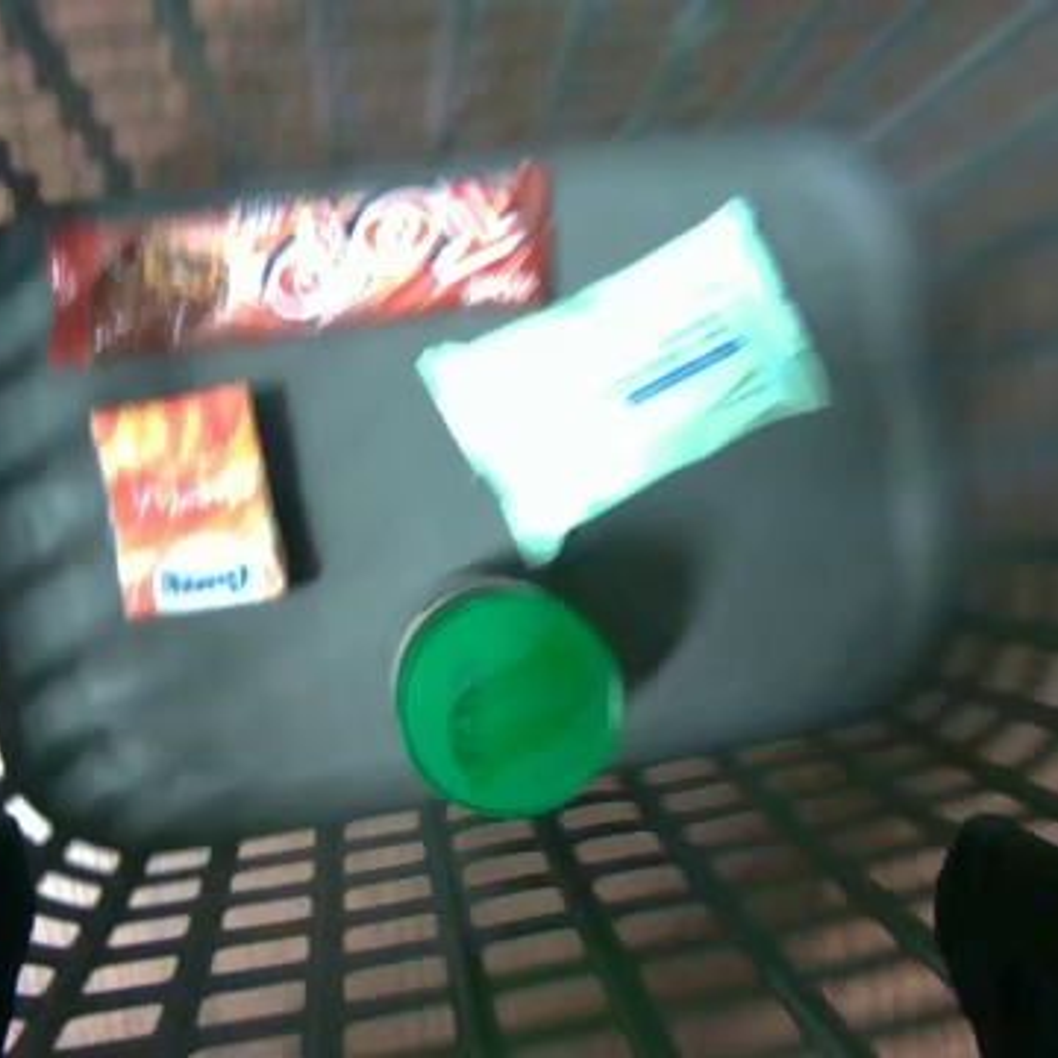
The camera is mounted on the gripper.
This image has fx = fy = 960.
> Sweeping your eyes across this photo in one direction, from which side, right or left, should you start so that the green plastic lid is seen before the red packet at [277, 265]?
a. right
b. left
a.
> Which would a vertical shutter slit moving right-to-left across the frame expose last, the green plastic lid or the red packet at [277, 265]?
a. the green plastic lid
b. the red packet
b.
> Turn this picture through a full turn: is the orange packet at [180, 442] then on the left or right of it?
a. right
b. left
b.
